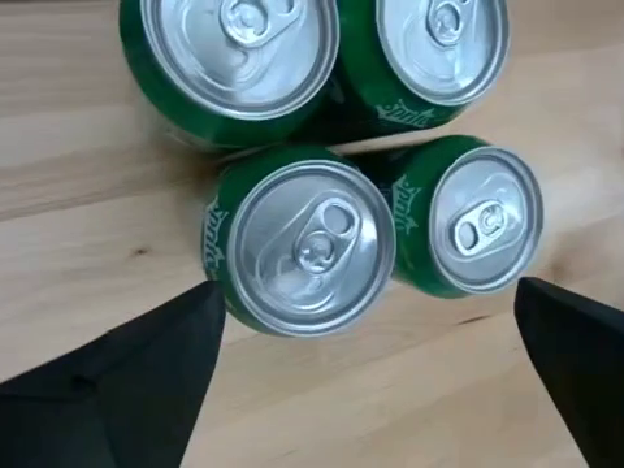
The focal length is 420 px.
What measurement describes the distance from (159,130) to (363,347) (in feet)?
0.61

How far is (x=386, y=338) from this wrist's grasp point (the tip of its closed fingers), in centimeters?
19.7

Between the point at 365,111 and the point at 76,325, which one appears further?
the point at 76,325

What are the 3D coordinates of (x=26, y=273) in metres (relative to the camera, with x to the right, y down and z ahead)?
(-0.144, 0.020, 0.217)

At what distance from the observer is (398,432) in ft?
1.00

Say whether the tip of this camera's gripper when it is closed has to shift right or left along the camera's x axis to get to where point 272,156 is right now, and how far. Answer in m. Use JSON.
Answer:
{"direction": "left", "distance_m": 0.027}

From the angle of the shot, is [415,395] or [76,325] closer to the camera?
[76,325]

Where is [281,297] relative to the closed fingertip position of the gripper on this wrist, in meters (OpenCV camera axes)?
(-0.023, 0.001, 0.022)

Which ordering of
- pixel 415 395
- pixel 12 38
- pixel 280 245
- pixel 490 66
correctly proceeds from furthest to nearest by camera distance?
pixel 415 395 > pixel 12 38 > pixel 490 66 > pixel 280 245

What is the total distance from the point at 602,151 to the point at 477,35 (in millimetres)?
279

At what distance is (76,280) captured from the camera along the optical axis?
225 millimetres

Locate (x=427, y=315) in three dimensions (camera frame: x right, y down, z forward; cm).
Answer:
(8.4, 5.9, 30.4)

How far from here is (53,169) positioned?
0.22m

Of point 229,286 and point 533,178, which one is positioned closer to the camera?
point 229,286

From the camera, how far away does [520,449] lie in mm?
352

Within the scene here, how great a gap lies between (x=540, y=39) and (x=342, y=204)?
10.95 inches

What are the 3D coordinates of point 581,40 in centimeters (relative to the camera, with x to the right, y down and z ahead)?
(21.7, -15.6, 33.0)

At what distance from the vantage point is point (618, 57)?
13.66 inches

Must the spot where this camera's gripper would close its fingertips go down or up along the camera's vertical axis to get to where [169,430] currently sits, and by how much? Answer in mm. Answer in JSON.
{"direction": "down", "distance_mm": 18}

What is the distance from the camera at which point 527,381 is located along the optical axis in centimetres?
34.7

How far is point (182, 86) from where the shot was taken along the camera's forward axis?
11.5 centimetres

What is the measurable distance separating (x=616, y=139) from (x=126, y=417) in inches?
16.92

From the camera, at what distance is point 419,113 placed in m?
0.15

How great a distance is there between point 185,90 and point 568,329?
0.362 ft

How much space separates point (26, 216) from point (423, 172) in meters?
0.19

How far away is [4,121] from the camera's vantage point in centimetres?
20.8

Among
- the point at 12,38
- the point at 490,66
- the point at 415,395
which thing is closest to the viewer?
the point at 490,66
